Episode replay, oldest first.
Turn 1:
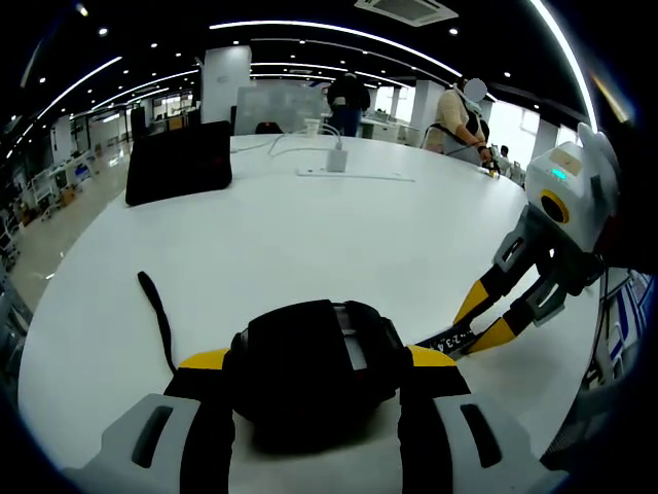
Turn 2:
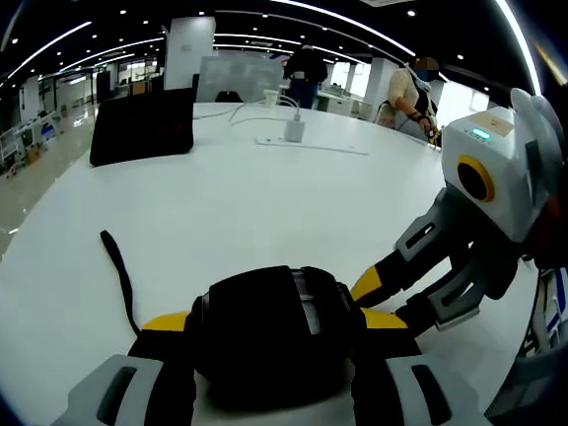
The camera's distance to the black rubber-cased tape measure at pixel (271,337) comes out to 6.8 cm.
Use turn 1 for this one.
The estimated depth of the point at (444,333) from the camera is 15.6 cm.
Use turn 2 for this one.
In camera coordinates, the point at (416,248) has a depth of 12.4 cm.
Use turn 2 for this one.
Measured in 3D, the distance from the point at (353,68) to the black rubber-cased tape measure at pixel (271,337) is 717.2 cm.
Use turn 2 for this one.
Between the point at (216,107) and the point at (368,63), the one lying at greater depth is the point at (368,63).
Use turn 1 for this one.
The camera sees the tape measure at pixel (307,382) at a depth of 6.9 cm.
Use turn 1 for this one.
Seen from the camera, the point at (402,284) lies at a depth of 22.5 cm.
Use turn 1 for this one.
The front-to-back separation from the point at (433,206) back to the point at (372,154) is 30.6 cm.
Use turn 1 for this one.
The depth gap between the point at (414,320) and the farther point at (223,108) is 363.1 cm.
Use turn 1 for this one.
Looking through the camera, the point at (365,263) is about 24.6 cm away.
